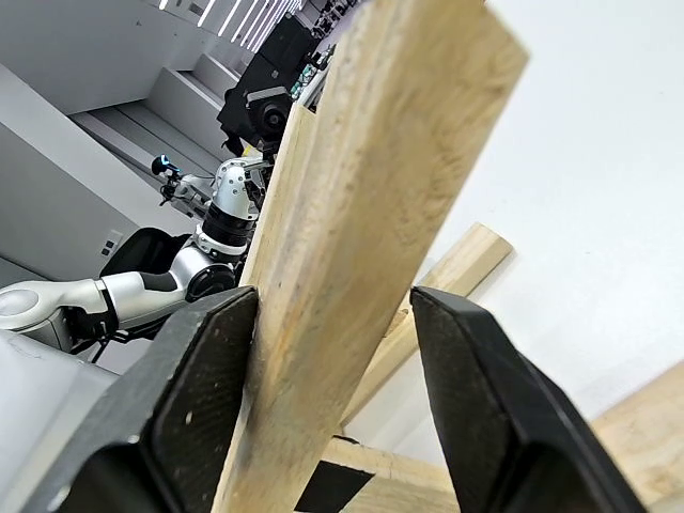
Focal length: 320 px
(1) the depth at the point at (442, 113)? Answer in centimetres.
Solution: The point at (442, 113) lies at roughly 6 cm from the camera.
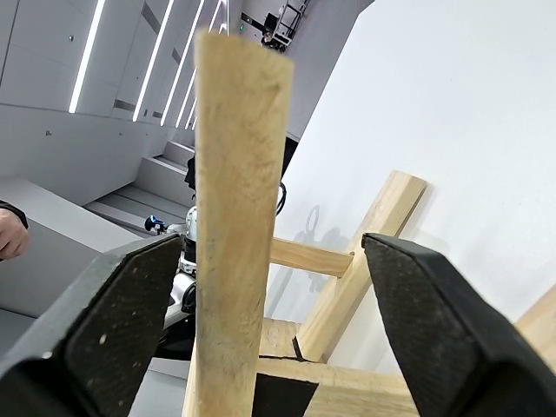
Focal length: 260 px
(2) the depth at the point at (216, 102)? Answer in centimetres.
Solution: The point at (216, 102) lies at roughly 6 cm from the camera.
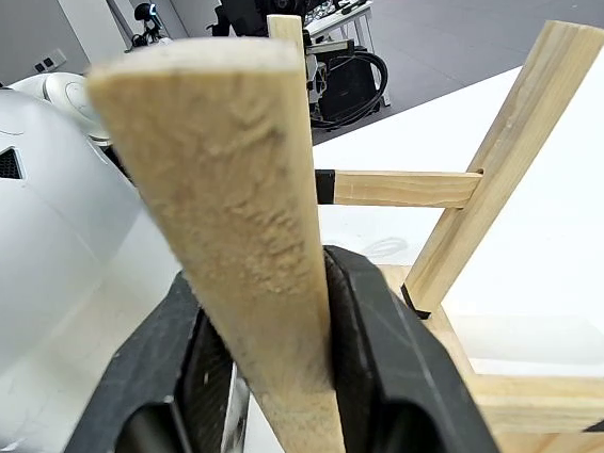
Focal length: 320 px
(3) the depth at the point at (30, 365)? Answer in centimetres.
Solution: The point at (30, 365) lies at roughly 14 cm from the camera.
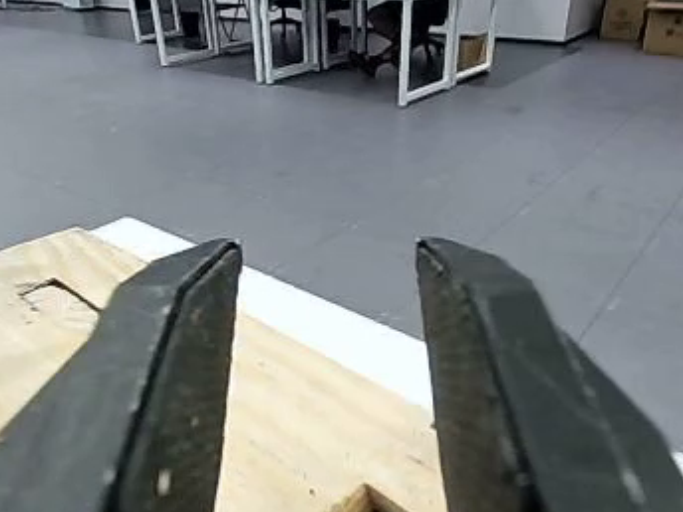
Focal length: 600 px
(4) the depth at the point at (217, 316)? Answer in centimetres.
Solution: The point at (217, 316) lies at roughly 8 cm from the camera.
